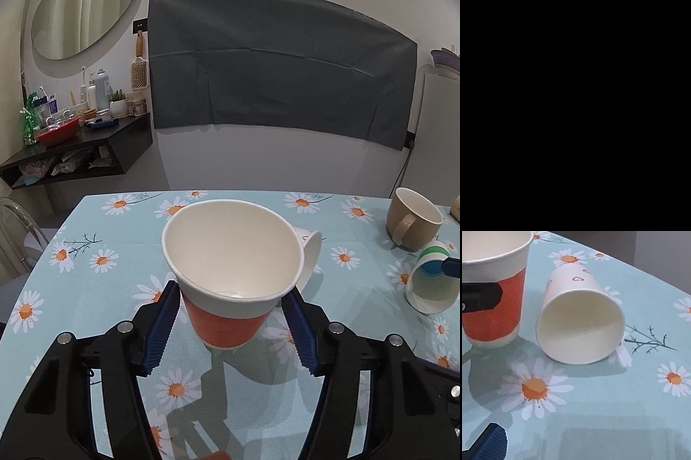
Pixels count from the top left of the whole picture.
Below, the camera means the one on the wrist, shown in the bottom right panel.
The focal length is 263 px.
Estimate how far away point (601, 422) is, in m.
0.200
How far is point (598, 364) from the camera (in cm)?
24.1
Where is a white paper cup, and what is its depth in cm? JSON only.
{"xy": [581, 320], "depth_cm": 21.6}
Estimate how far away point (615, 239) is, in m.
0.979
